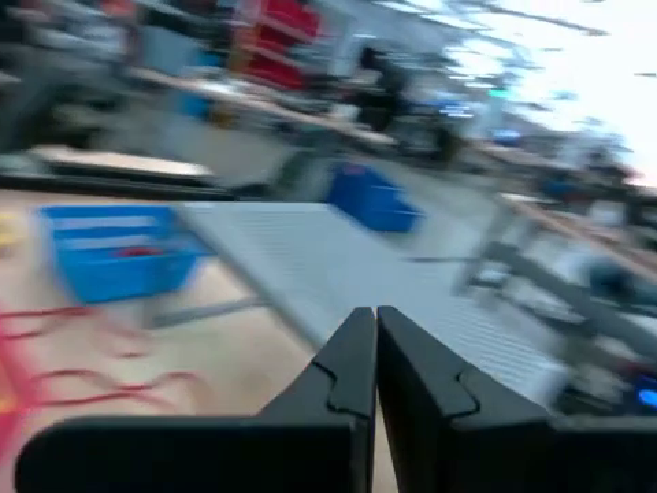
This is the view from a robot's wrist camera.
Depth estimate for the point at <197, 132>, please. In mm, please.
3998mm
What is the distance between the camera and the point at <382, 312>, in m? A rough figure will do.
0.10m
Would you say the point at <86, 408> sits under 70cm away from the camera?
Yes
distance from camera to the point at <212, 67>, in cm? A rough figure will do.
266cm
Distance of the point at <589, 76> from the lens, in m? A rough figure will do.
3.53m
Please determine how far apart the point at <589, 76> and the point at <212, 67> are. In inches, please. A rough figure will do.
116in
